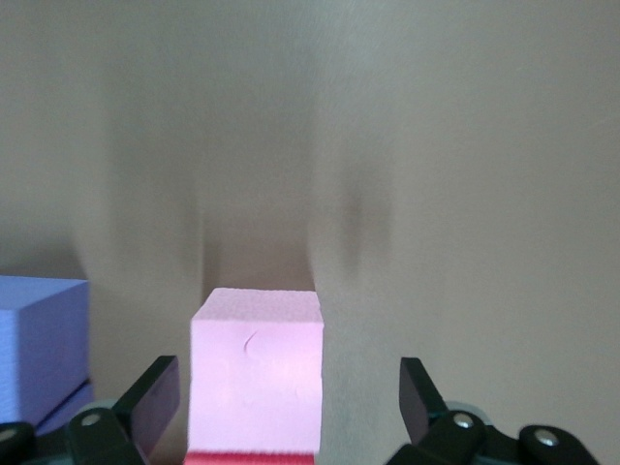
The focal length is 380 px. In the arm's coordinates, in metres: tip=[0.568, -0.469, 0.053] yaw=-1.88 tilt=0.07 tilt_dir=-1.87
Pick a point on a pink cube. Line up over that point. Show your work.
Pink cube: at (257, 373)
Spot straight below the gripper: (289, 378)
Gap right in the picture ≈ -0.013 m
Gap up in the picture ≈ 0.008 m
Picture right, in the arm's axes = (cos(yaw), sin(yaw)) = (cos(-1.88), sin(-1.88)) = (-0.304, -0.953)
Picture up, in the arm's axes = (-sin(yaw), cos(yaw)) = (0.953, -0.304)
Move = gap right × picture right + gap up × picture up = -0.013 × (-0.304, -0.953) + 0.008 × (0.953, -0.304) = (0.012, 0.010) m
New position = tip + move = (0.568, -0.469) + (0.012, 0.010) = (0.580, -0.459) m
Distance to move = √(0.012² + 0.010²) = 0.016 m
Lined up already (within 0.02 m)? 0.016 < 0.02, so yes
